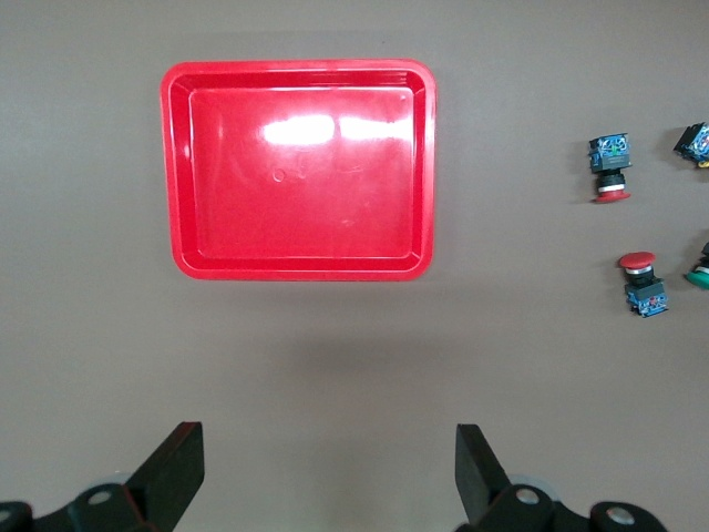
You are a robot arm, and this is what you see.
Which horizontal and vertical shift centers the end effector on the red tray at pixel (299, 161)?
A. left by 6cm, then up by 17cm
B. left by 6cm, then down by 17cm
C. right by 6cm, then up by 17cm
D. right by 6cm, then down by 17cm
Answer:
A.
What is the distance between the camera and the red tray?
A. 55cm
B. 111cm
Answer:
A.
